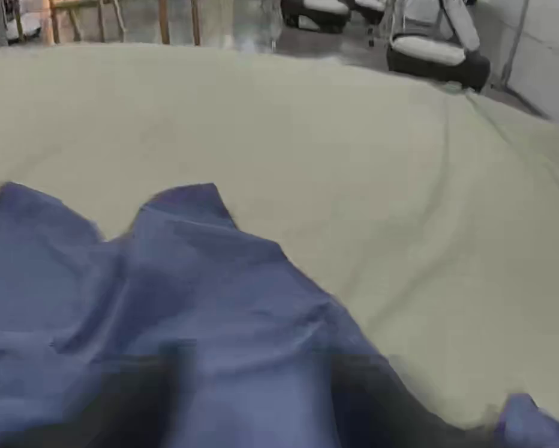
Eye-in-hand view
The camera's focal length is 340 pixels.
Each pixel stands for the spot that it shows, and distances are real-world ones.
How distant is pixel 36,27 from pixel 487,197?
443.1 centimeters
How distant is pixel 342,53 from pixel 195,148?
270.4 centimeters
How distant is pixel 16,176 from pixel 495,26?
375.3 centimeters
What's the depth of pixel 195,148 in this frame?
41.2 centimeters
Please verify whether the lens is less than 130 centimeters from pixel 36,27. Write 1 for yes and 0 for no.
0
